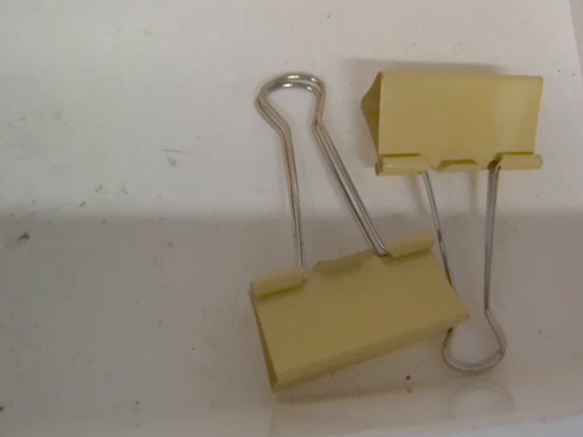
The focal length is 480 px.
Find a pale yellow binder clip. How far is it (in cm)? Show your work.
Pixel: (376, 299)
Endpoints: (276, 78), (372, 357)
Apparent size = √((372 − 276)² + (357 − 78)²) = 295 px
True size ≈ 7.8 cm
Distance from the camera = focal length × true size / apparent size = 480 × 7.8 / 295 = 12.7 cm
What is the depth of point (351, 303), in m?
0.123
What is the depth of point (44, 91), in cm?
12.3
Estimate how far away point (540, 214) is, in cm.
14.9
